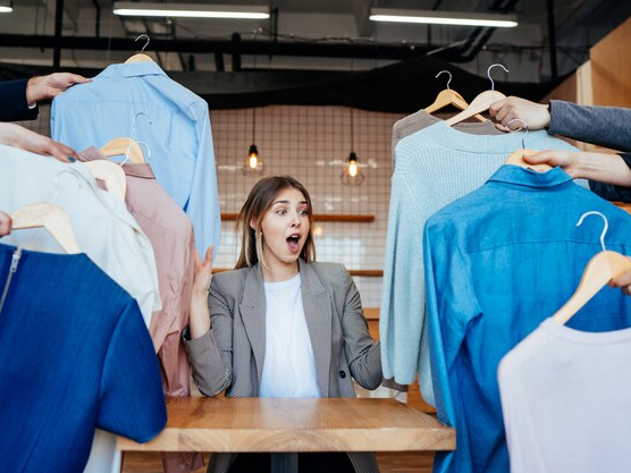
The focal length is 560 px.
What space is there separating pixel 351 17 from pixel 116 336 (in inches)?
300

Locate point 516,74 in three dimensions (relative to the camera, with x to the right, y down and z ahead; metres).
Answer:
(2.69, -2.17, 7.56)

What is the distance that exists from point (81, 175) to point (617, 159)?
4.90 ft

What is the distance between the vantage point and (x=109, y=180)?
168 cm

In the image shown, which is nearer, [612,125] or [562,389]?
[562,389]

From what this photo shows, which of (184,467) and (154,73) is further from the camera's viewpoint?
(154,73)

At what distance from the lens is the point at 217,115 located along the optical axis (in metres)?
7.59

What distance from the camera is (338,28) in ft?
26.3

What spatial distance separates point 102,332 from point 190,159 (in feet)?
4.29

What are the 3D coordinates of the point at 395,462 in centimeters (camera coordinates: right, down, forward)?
(61, 173, 431)

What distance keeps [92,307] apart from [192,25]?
6.54 meters

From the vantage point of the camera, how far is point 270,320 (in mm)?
2191

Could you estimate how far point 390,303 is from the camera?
1.60m

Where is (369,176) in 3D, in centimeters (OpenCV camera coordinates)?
(74, -82, 770)

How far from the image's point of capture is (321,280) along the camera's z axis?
7.51 ft

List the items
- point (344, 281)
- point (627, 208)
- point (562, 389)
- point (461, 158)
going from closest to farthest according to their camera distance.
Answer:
point (562, 389) < point (461, 158) < point (344, 281) < point (627, 208)

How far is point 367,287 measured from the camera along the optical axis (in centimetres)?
732

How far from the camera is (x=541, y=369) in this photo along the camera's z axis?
115 cm

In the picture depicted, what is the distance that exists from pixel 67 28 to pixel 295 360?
6.45m

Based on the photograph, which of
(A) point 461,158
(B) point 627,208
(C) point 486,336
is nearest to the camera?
(C) point 486,336

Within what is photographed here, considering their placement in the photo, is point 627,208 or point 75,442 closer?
point 75,442

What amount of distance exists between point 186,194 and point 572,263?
152 cm

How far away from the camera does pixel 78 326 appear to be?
122cm
